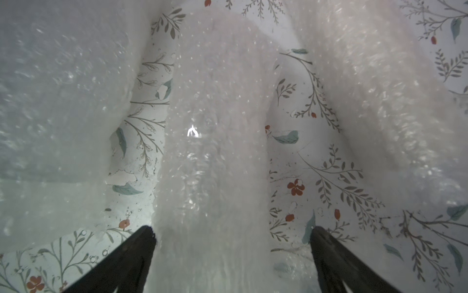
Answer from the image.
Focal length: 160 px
Q: Is the bubble wrap near (402, 124) positioned less than 100 millimetres from the arm's fingertips? Write 1 for yes and 0 for no.
A: 0
